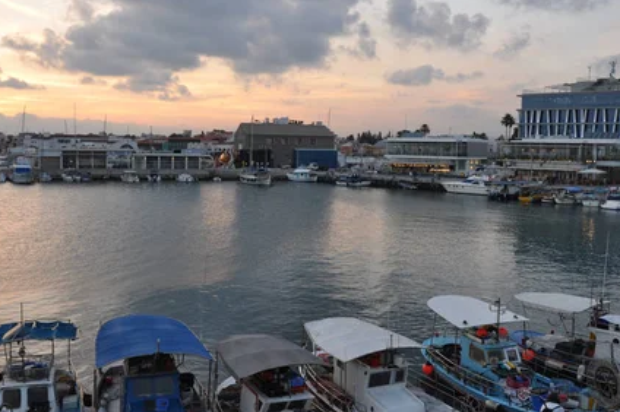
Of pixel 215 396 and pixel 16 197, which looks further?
pixel 16 197

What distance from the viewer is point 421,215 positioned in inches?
2371

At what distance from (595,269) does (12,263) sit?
32.6 m

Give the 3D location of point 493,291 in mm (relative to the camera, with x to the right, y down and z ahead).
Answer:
(8948, 4170, 28935)

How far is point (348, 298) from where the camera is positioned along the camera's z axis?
27.1 m

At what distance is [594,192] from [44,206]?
6337 cm

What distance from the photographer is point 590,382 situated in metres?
14.8

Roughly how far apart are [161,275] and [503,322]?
19937 millimetres

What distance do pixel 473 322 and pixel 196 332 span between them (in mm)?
10696

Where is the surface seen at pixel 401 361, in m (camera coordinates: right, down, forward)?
(2.09, 3.54, 13.67)

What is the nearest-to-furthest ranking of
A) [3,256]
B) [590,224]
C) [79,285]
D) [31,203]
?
[79,285] → [3,256] → [590,224] → [31,203]

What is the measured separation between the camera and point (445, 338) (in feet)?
60.3

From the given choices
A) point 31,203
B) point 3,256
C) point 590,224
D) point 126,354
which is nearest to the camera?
point 126,354

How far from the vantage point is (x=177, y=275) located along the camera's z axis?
3128cm

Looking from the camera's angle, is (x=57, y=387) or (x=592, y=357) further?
(x=592, y=357)

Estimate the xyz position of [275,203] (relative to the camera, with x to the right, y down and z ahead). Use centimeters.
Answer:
(-384, -25, 6881)

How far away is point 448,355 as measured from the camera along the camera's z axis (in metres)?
16.9

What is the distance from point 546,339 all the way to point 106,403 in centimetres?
1227

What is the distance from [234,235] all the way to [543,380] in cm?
3162

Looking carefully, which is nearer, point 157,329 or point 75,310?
point 157,329

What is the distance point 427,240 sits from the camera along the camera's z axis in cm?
4395

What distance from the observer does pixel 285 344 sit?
1379 cm

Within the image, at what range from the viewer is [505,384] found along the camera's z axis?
1459 centimetres
